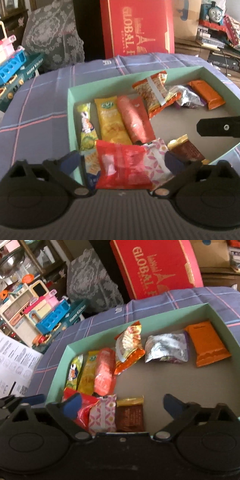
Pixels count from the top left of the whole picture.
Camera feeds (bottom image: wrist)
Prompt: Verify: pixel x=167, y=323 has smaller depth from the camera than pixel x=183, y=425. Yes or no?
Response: No.

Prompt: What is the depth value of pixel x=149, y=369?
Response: Approx. 26.7 centimeters.

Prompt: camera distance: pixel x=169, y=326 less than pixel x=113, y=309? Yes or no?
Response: Yes.

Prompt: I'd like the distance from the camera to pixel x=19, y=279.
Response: Approx. 77.5 centimeters.

